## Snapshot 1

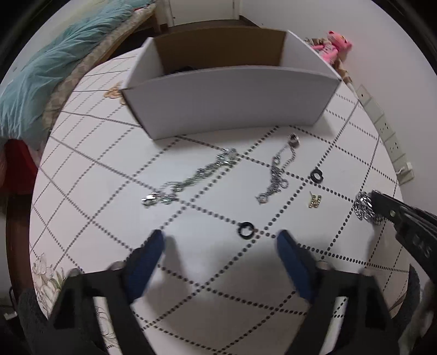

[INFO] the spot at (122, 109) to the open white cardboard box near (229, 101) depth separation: 2.2 in.
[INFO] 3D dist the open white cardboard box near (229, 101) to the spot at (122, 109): 6.0 in.
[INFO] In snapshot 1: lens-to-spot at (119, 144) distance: 6.3 in.
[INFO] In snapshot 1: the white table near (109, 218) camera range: 5.2 in.
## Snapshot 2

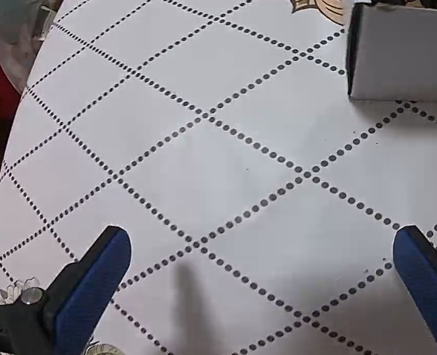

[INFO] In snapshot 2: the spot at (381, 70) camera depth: 4.5 in.
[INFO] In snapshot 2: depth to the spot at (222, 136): 6.4 in.
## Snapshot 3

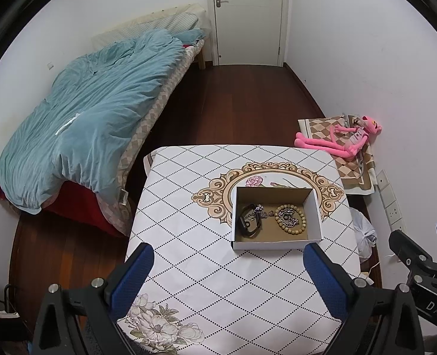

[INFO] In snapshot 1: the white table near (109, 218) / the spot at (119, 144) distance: 3.3 in.
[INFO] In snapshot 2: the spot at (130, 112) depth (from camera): 7.2 in.
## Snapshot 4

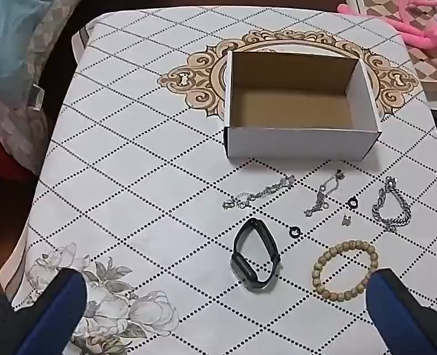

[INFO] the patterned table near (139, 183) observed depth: 16.3 in.
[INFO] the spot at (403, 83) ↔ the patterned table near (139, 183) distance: 17.0 in.
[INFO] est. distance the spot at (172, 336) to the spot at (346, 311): 7.6 in.
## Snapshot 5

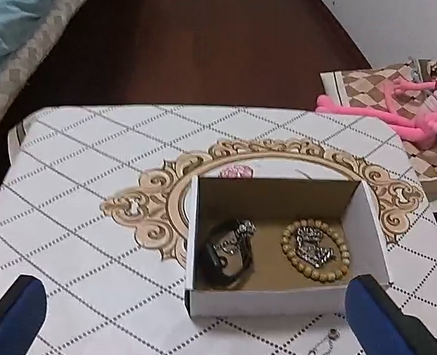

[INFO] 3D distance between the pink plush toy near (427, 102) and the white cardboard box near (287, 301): 30.2 in.
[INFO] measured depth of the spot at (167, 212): 16.0 in.
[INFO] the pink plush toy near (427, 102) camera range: 31.8 in.
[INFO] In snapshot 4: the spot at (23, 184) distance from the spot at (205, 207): 29.7 in.
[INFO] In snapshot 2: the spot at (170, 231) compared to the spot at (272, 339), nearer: The spot at (272, 339).
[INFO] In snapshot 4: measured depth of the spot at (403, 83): 18.8 in.
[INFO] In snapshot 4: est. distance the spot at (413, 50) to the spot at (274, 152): 28.3 in.
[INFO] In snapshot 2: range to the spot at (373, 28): 3.5 in.
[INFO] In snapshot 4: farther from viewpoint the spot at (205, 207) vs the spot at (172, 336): The spot at (205, 207).
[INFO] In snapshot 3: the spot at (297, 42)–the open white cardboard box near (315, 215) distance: 81.0 in.
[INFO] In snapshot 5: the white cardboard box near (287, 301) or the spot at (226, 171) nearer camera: The white cardboard box near (287, 301).
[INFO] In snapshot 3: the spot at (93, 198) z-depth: 20.0 in.
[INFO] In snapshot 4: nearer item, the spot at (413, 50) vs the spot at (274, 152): The spot at (274, 152).
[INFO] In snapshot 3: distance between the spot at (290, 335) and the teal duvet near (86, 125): 30.6 in.
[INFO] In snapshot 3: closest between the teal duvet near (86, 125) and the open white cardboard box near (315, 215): The open white cardboard box.
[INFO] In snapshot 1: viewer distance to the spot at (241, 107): 5.1 in.
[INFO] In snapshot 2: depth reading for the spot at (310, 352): 4.9 in.
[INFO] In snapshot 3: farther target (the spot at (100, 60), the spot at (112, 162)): The spot at (100, 60).
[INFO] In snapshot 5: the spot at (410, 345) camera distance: 2.9 in.
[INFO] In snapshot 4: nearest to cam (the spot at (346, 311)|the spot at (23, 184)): The spot at (346, 311).
